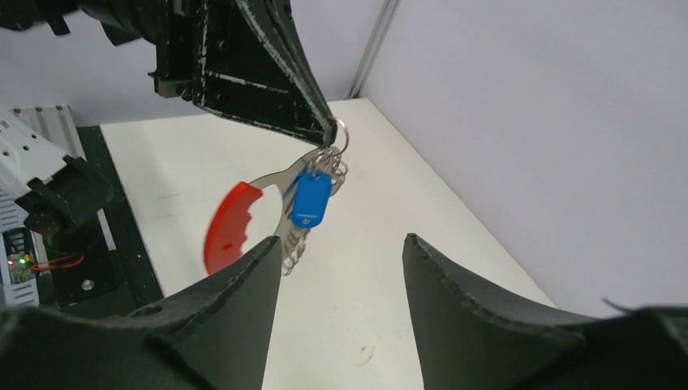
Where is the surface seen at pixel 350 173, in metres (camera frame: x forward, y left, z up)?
(0.815, -0.012, 0.057)

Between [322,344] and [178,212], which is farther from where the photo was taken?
[178,212]

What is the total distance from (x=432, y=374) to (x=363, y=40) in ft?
3.21

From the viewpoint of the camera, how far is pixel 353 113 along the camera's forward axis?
3.222 feet

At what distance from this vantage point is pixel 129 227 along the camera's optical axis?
0.56 m

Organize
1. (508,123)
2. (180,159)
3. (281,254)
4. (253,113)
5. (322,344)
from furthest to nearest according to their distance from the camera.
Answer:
1. (508,123)
2. (180,159)
3. (322,344)
4. (253,113)
5. (281,254)

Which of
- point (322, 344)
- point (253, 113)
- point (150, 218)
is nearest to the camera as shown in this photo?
point (253, 113)

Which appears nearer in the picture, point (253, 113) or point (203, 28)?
point (203, 28)

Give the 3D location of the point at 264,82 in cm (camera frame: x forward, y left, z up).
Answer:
(19.9, 4.6, 6.6)

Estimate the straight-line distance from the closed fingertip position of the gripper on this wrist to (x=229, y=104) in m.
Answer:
0.12

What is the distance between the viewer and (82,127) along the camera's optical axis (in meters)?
0.66

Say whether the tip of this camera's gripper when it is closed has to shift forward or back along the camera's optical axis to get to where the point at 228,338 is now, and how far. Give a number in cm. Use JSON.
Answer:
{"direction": "back", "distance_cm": 6.8}

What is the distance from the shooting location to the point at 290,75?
19.2cm

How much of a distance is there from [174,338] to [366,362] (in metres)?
0.55

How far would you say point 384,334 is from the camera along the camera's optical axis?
0.59m

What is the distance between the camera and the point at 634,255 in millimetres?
635

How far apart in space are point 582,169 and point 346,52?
63.3 centimetres

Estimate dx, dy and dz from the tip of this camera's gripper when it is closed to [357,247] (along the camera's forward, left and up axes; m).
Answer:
(0.536, -0.026, -0.079)

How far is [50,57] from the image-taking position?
23.47 inches

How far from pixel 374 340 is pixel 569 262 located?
0.46m

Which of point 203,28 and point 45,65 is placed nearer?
point 203,28

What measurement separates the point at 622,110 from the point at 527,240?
1.042ft

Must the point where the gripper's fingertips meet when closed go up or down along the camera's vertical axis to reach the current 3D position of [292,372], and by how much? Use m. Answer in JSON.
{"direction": "down", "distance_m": 0.232}

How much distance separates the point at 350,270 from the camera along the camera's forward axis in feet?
2.12

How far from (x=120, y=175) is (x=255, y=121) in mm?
526

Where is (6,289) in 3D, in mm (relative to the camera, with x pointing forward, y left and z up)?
(448, 437, -118)

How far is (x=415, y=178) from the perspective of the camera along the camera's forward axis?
89.0cm
